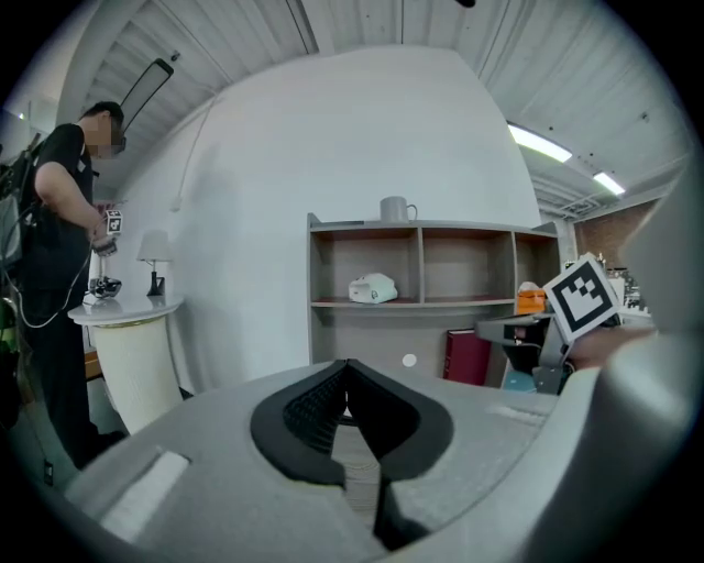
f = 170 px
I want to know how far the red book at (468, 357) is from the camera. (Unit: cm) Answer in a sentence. Relative to the camera, the red book at (468, 357) sits at a depth of 47.8 centimeters.
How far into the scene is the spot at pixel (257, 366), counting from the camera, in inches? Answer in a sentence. The estimated depth of the spot at pixel (257, 366) from the camera is 24.8 inches.
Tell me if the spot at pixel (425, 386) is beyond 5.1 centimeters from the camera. yep
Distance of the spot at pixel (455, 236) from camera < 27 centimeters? nope
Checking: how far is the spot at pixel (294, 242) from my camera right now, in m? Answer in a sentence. The spot at pixel (294, 242) sits 0.602 meters from the camera.
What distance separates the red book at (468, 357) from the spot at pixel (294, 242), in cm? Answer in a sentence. The red book at (468, 357) and the spot at pixel (294, 242) are 75.8 centimeters apart.
